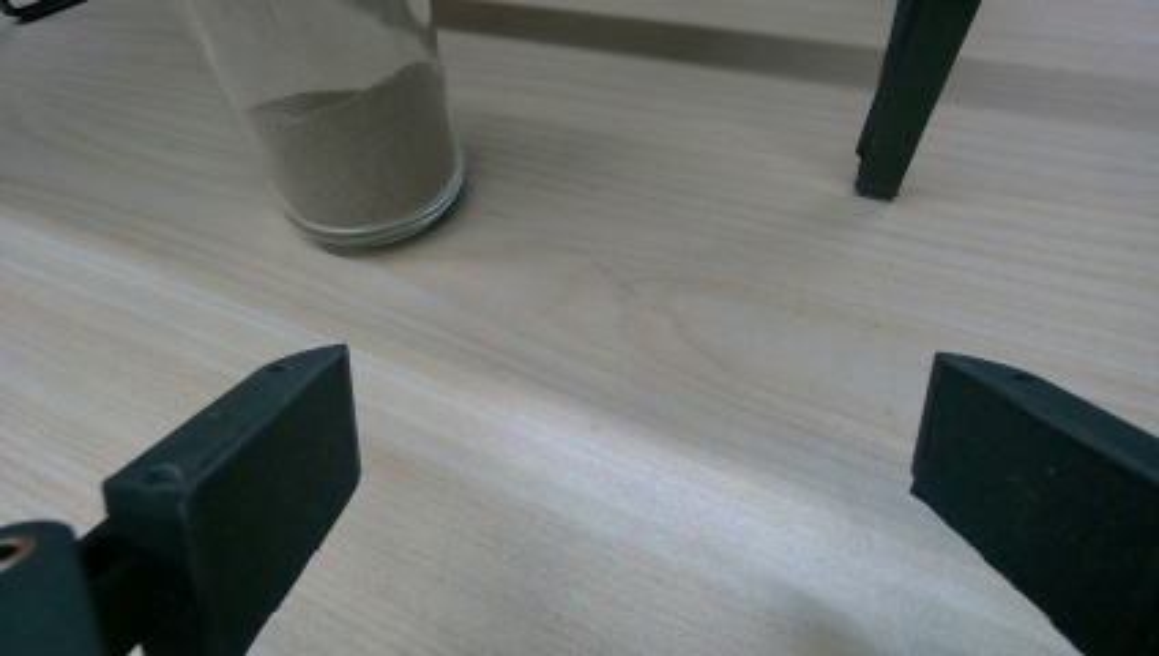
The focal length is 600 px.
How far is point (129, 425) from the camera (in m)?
0.206
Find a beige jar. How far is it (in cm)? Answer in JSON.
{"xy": [348, 124], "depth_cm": 22.2}
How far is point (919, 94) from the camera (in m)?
0.228
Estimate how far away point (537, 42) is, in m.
0.400
